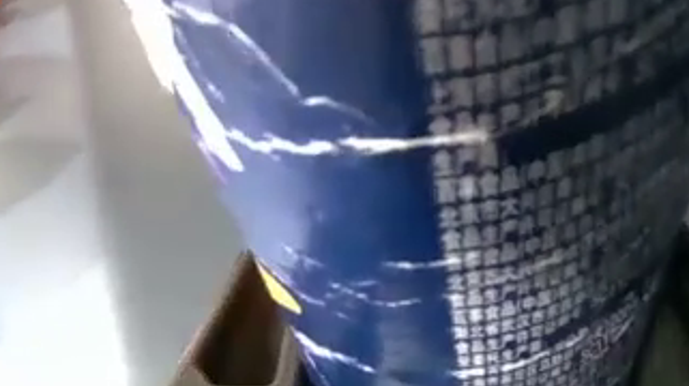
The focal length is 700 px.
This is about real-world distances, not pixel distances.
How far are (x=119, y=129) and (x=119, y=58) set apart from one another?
0.037 m

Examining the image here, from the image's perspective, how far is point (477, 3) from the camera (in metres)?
0.042

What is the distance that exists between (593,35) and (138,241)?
0.628 feet

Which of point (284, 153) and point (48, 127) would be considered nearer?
point (284, 153)

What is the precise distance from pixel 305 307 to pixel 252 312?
0.095ft

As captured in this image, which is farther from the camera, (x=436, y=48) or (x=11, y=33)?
(x=11, y=33)

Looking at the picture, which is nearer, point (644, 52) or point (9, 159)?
point (644, 52)

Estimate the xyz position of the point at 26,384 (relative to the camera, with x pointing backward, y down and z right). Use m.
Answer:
(-0.195, 0.051, -0.083)

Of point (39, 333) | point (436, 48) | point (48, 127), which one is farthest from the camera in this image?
point (48, 127)

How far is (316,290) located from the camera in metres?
0.068

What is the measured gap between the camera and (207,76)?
0.173ft

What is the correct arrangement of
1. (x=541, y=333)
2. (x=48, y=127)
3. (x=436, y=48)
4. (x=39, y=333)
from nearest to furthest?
(x=436, y=48) < (x=541, y=333) < (x=39, y=333) < (x=48, y=127)

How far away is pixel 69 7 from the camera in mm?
296

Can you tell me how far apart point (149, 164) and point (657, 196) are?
7.79 inches

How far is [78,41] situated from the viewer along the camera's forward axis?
0.282 metres

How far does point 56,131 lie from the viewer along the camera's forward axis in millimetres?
253

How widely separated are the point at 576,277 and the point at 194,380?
0.160 feet

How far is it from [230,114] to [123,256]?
17.3cm

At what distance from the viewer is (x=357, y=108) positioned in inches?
1.94

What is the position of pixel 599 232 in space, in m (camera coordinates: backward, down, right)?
(-0.061, 0.004, 0.023)

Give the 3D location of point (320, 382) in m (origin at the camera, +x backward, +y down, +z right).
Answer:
(-0.087, 0.023, -0.003)

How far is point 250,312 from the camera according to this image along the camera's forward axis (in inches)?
3.93

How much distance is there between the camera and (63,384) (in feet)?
0.635
